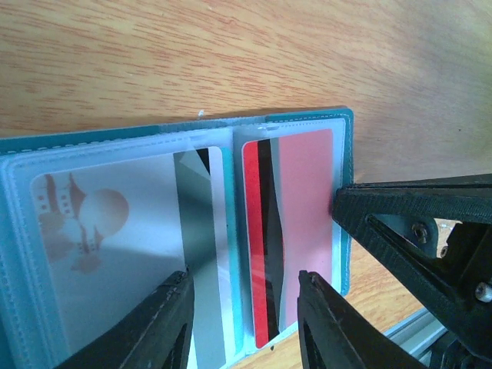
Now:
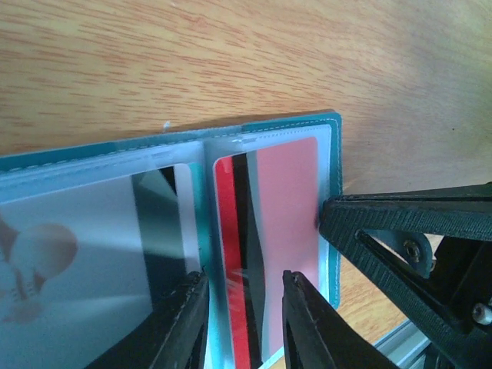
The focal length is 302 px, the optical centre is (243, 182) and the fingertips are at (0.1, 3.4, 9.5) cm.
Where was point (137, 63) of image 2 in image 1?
[179, 58]
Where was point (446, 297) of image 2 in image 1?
[453, 278]
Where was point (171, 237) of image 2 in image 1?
[204, 211]
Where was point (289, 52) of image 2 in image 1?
[307, 52]
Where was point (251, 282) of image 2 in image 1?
[271, 259]
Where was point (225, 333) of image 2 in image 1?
[248, 303]
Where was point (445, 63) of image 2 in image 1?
[452, 66]
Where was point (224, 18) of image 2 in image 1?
[251, 21]
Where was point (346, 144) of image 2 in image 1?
[357, 139]
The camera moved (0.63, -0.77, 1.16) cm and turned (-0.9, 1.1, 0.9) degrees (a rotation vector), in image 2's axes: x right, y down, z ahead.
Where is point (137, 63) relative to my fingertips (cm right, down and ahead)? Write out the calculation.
Match in image 1: (179, 58)
Lens distortion: small
Corrected for the turn = (179, 58) rotated by (0.9, -1.1, -0.9) degrees = (170, 53)
Shift in x = 170 - 137 = 33 px
Pixels from centre = 170 - 243 = -73 px
Depth = (focal length * move right - pixels from centre * move ahead) / shift = (302 * 0.63 - (-73) * 1.16) / 33 = (190.26 - (-84.68)) / 33 = 274.94 / 33 = 8.3 cm
Right of the camera = (x - centre x) * depth / focal length = (137 - 243) * 8.3 / 302 = -2.9 cm
Down from the camera = (y - centre y) * depth / focal length = (63 - 182) * 8.3 / 302 = -3.3 cm
From the fingertips = (right, down, depth) - fingertips = (-2.9, -3.3, 8.3) - (0.1, 3.4, 9.5) = (-3.0, -6.7, -1.2) cm
Would closing now pinch that exact spot? no
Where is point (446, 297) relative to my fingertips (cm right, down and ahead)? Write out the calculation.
Match in image 1: (453, 278)
Lens distortion: small
Corrected for the turn = (453, 278) rotated by (0.9, -1.1, -0.9) degrees = (445, 268)
Shift in y = 268 - 297 = -29 px
Pixels from centre = 268 - 182 = 86 px
Depth = (focal length * move down - pixels from centre * move ahead) / shift = (302 * (-0.77) - 86 * 1.16) / (-29) = (-232.54 - 99.76) / (-29) = -332.3 / (-29) = 11.5 cm
Right of the camera = (x - centre x) * depth / focal length = (446 - 243) * 11.5 / 302 = 7.7 cm
Down from the camera = (y - centre y) * depth / focal length = (297 - 182) * 11.5 / 302 = 4.4 cm
From the fingertips = (right, down, depth) - fingertips = (7.7, 4.4, 11.5) - (0.1, 3.4, 9.5) = (7.6, 1.0, 2.0) cm
Would closing now pinch that exact spot? no
